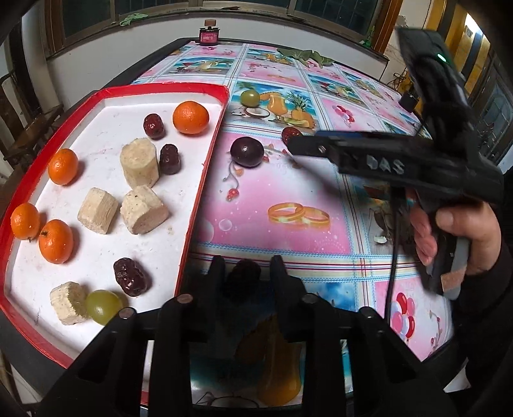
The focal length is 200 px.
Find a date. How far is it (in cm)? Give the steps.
Location: (243, 273)
Edges: (229, 299), (256, 262)
Size in pixels = √((256 - 229)² + (299 - 262)²) = 46 px
True size ≈ 3.0 cm
Depth = focal length × true size / size in pixels = 200 × 3.0 / 46 = 13.0 cm
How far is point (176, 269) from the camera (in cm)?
12.0
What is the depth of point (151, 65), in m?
0.318
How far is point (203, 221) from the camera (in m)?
0.144
